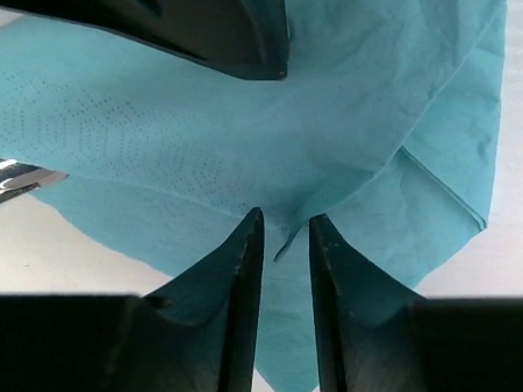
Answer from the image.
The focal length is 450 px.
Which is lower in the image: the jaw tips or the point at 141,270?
The point at 141,270.
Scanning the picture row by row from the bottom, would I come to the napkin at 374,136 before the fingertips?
No.
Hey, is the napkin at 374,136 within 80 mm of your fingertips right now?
Yes.
